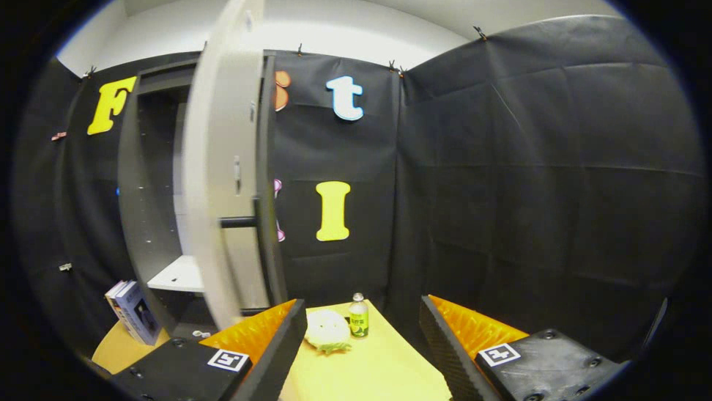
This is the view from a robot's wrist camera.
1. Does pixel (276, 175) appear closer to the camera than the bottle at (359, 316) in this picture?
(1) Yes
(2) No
2
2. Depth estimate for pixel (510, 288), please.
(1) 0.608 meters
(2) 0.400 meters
1
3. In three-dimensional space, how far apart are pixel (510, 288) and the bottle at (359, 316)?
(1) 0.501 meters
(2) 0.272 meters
1
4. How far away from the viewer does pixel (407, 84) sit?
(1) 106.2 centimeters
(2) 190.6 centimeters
1
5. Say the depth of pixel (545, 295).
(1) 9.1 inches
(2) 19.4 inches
2
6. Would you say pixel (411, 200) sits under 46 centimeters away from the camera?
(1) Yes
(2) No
2
